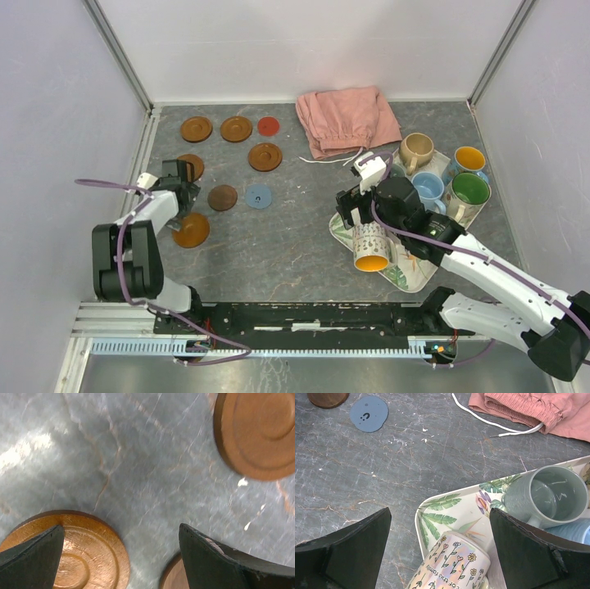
(1) What's the lateral misalignment of the golden coaster at pixel (x=81, y=564) relative to the jaws? Give it in cm.
Solution: left by 3.2
